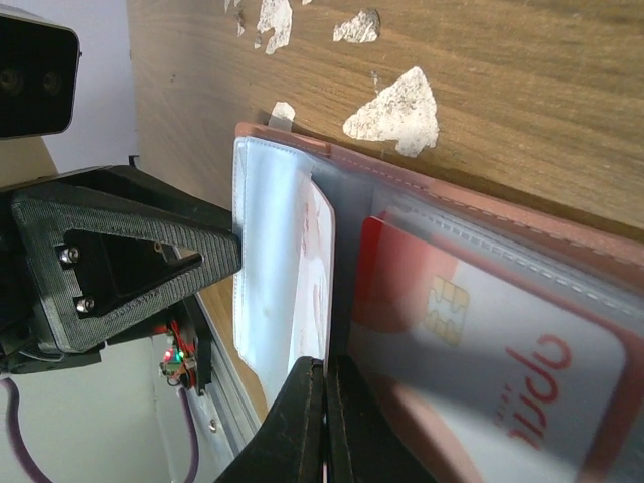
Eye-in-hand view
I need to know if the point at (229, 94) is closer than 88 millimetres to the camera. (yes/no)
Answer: No
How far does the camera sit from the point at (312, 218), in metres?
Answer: Depth: 0.109 metres.
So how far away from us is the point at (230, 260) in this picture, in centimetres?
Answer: 15.7 centimetres.
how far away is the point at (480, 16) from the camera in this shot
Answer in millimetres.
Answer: Approximately 68 millimetres.
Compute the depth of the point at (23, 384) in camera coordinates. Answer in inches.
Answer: Approximately 28.0 inches.
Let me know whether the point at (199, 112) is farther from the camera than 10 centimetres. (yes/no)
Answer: Yes
